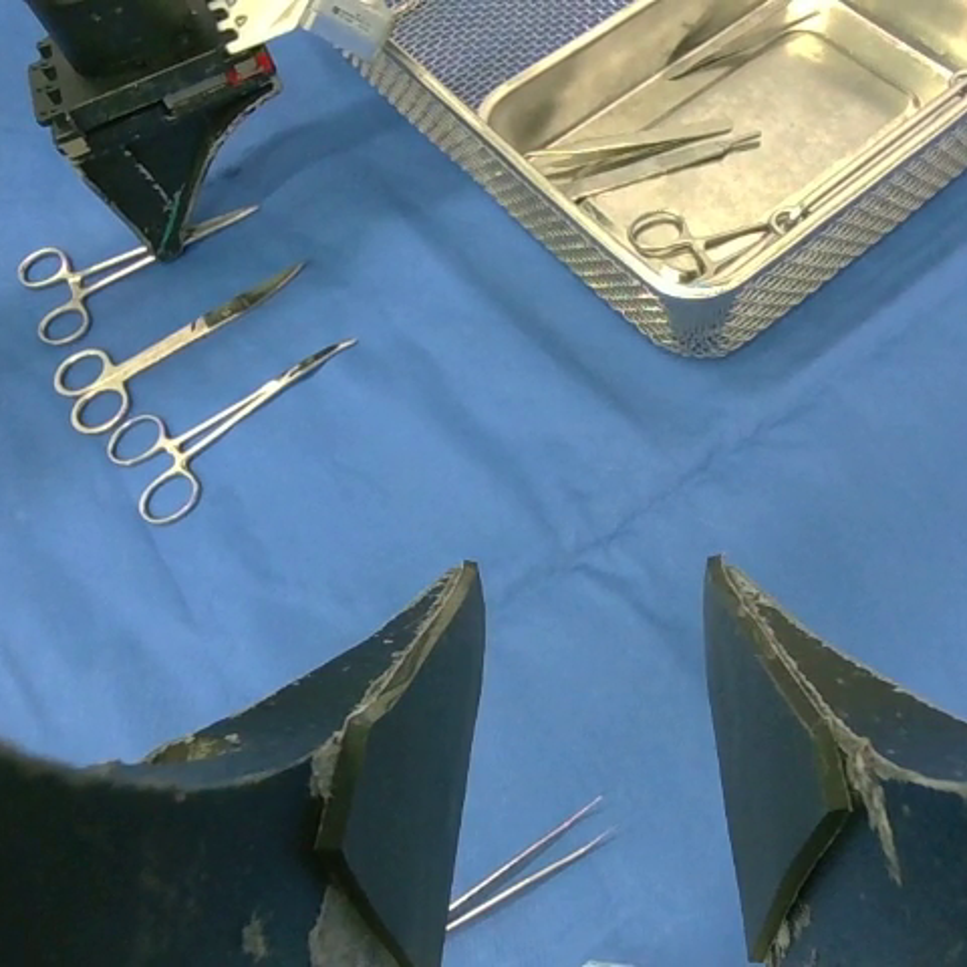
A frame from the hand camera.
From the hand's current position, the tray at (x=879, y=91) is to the right.
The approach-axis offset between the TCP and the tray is 37 centimetres.
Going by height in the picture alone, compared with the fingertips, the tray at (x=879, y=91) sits higher.
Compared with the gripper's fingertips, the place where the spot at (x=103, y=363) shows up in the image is higher.
